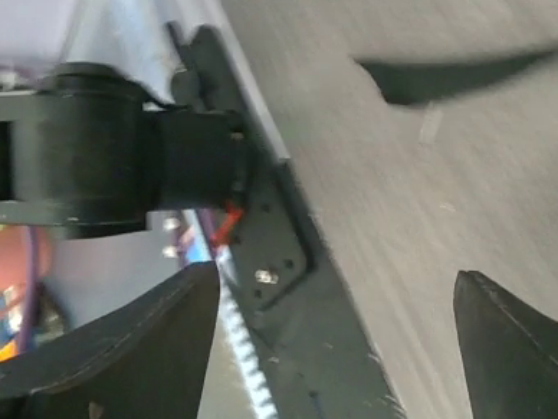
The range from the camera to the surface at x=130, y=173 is 30 cm.
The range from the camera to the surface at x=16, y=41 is 64 cm.
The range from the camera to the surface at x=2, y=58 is 65 cm.
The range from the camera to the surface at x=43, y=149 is 28 cm.
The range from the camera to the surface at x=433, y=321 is 26 cm.
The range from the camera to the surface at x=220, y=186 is 35 cm.
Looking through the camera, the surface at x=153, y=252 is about 50 cm away.
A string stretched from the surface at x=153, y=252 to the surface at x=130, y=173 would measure 22 cm.
